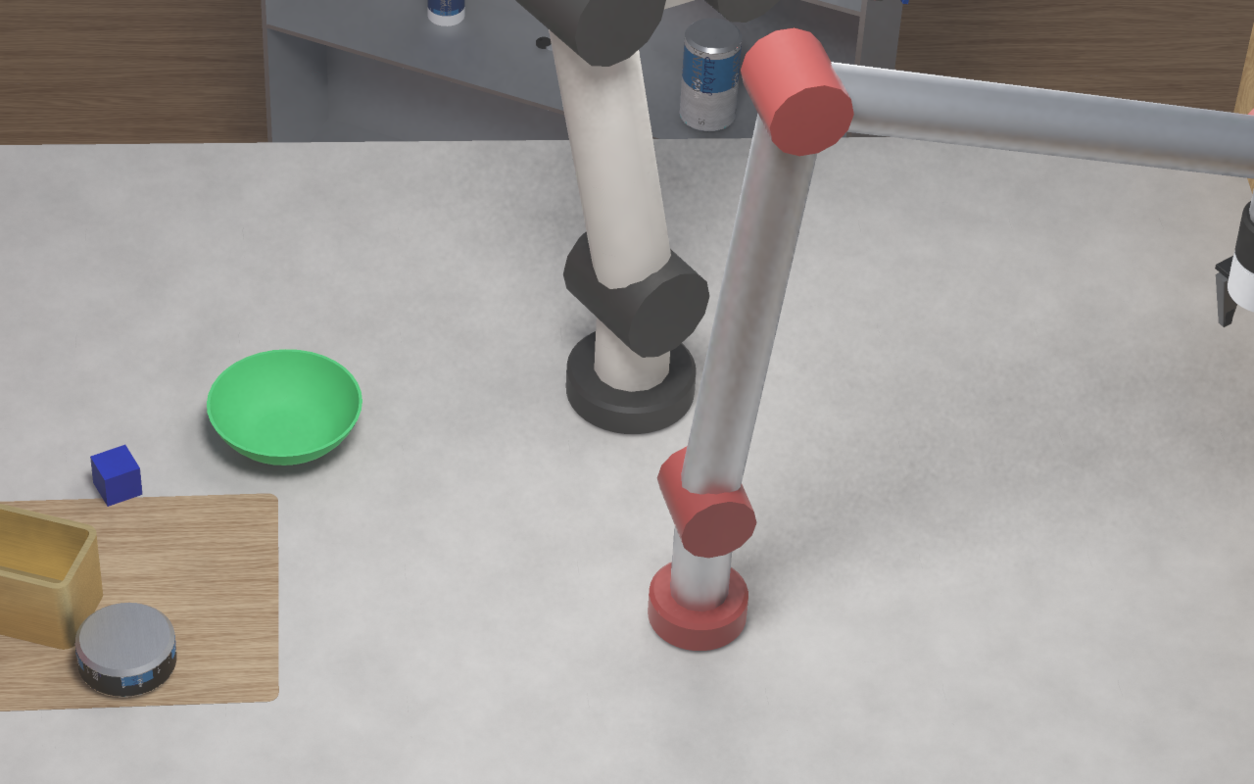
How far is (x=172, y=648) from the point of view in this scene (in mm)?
2675

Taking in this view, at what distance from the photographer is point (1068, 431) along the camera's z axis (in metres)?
2.958

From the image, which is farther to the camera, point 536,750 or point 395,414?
point 395,414

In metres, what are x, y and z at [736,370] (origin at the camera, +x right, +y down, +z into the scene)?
(0.089, -0.017, 2.533)

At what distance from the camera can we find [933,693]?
2.714 meters

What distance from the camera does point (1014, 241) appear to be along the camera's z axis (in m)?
3.155

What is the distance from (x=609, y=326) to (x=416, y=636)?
0.344 meters

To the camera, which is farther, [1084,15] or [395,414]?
[1084,15]

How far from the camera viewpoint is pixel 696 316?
287.6 cm

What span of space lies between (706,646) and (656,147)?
0.700 metres

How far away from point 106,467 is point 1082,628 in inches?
34.97

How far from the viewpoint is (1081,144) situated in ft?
8.083

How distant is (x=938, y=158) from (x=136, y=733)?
3.583ft

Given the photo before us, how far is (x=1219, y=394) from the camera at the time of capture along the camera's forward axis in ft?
9.856

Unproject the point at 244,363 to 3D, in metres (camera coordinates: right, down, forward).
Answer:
(-0.358, -0.027, 2.920)

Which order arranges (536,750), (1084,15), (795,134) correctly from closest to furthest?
(795,134), (536,750), (1084,15)

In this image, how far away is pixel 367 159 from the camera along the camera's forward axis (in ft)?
10.524

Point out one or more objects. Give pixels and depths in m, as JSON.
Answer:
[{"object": "block", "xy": [116, 475], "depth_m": 2.815}, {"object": "bowl", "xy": [284, 406], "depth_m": 2.933}]
